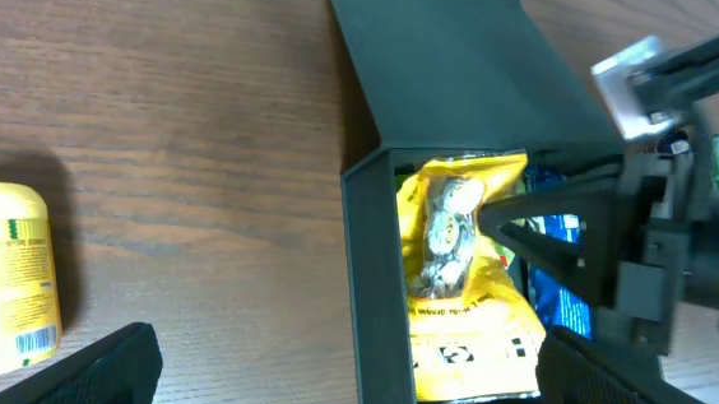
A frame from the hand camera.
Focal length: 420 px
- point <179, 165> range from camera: 10.9in
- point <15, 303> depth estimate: 7.7in
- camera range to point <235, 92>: 11.8in
